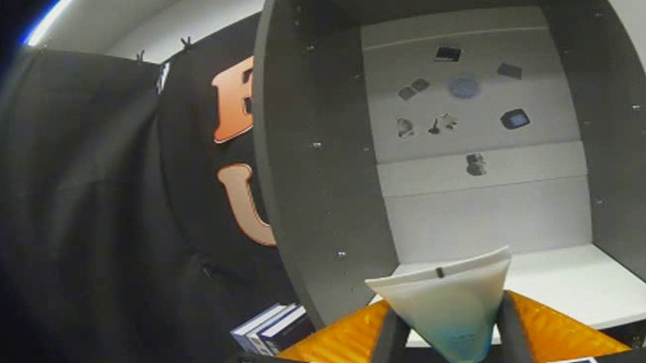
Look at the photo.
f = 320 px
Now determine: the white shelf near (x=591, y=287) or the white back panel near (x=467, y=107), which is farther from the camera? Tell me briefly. That's the white back panel.
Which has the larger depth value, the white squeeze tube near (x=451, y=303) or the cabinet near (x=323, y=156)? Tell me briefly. The cabinet, I'd say.
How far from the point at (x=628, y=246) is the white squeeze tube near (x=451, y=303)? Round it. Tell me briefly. Looks like 0.37 m.
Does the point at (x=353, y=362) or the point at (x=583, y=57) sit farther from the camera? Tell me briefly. The more distant is the point at (x=583, y=57).
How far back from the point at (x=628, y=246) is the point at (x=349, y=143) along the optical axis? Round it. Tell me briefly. Approximately 0.23 m.
